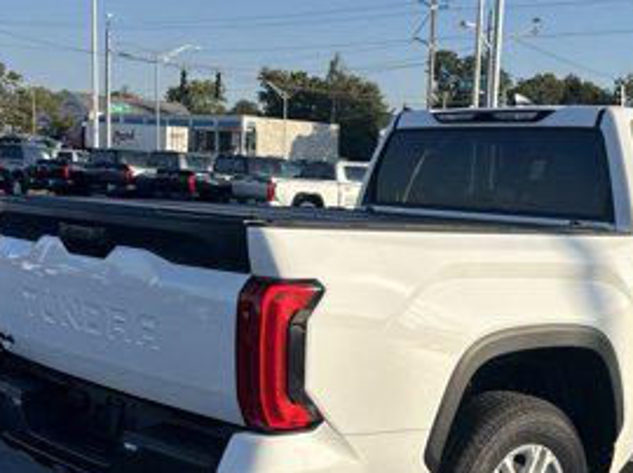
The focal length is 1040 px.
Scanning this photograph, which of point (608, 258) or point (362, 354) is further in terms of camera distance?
point (608, 258)

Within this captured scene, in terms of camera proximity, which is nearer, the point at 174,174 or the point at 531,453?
the point at 531,453

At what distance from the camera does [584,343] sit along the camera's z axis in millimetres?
3730

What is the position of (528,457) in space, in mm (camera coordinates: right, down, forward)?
(772, 808, 3714)

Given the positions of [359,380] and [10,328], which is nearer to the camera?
[359,380]

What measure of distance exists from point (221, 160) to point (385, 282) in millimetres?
28215

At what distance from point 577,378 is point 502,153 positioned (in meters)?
1.37

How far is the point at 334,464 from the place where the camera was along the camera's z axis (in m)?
3.14

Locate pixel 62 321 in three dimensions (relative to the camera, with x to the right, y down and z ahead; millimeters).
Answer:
(-910, 314, 3902)

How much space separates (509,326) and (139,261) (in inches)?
49.1

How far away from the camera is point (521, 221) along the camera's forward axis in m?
4.66

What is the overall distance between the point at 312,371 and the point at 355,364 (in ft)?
0.50

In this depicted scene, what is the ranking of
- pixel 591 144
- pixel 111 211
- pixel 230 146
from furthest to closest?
1. pixel 230 146
2. pixel 591 144
3. pixel 111 211

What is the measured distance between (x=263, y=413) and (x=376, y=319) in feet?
1.45

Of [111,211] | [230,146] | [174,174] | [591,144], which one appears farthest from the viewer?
[230,146]

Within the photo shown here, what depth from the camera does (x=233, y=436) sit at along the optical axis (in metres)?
3.12

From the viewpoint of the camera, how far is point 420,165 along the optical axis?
5395 millimetres

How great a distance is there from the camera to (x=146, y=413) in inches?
139

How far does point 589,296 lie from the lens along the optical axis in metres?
3.79

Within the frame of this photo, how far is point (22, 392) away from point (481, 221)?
2130 mm

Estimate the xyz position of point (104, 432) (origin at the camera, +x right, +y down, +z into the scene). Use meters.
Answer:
(-0.75, 0.70, 3.78)

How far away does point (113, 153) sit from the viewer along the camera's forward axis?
3394 cm

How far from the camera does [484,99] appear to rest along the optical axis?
3692 cm
